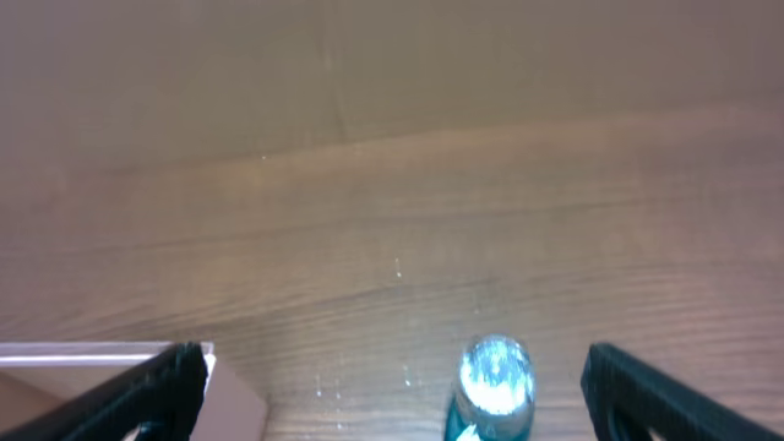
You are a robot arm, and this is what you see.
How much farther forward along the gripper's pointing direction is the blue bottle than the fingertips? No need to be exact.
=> The approach-axis offset between the TCP and the blue bottle is 44mm.
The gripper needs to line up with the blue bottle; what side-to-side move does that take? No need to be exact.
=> The lateral offset of the blue bottle from the gripper fingertips is 43mm right.
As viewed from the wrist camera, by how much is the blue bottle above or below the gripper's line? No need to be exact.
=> To bring the jaws onto the blue bottle vertically in the wrist view, the gripper should travel 51mm down.
